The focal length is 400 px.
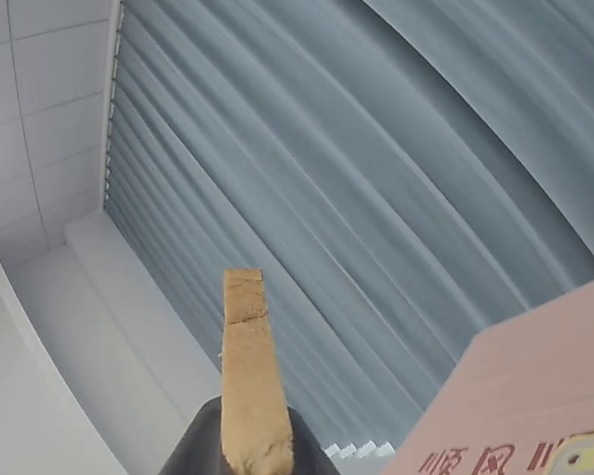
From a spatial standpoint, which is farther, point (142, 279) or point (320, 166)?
point (142, 279)

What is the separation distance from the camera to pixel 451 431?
0.488 metres

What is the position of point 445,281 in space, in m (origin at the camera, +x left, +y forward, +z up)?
(-0.512, 1.345, -0.155)

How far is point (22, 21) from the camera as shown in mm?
1535

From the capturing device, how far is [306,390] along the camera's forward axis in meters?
2.411

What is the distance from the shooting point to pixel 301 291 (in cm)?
194.5

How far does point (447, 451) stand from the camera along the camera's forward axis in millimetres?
453

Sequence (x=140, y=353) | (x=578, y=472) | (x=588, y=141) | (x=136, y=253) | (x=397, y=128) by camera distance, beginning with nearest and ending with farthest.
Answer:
(x=578, y=472)
(x=588, y=141)
(x=397, y=128)
(x=140, y=353)
(x=136, y=253)

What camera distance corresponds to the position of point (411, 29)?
95.8 centimetres

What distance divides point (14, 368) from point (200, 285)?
6.430 ft

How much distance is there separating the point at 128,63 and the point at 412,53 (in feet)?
5.922

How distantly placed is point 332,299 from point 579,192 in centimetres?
114.7

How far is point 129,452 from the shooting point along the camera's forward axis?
120.39 inches

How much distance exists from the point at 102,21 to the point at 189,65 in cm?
75.5

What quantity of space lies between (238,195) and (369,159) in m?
0.826

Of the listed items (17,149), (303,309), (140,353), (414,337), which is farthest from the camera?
(140,353)

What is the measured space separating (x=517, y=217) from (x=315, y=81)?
77.5 centimetres

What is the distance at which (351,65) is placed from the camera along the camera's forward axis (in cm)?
116.7

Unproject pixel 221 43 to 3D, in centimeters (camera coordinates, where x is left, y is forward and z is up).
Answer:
(30.5, 150.7, 80.3)

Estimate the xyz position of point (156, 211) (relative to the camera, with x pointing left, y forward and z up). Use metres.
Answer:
(1.022, 2.773, 0.185)

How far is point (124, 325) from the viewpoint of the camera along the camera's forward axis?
3335 millimetres

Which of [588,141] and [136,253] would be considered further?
[136,253]

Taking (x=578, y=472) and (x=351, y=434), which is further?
(x=351, y=434)
